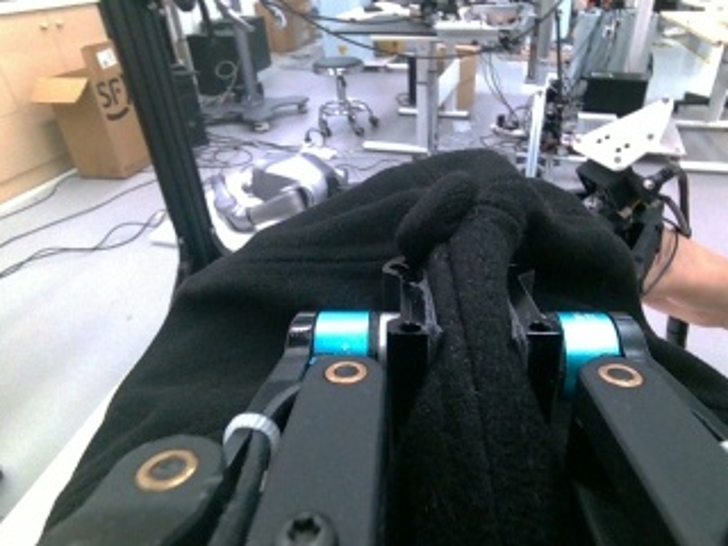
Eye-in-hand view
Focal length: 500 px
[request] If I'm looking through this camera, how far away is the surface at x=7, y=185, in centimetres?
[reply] That's 268.1 cm.
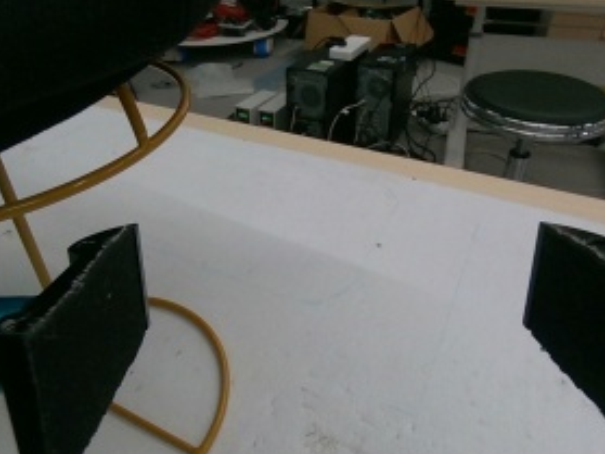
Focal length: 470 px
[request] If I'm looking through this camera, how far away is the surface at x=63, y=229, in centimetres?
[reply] That's 41.2 cm.
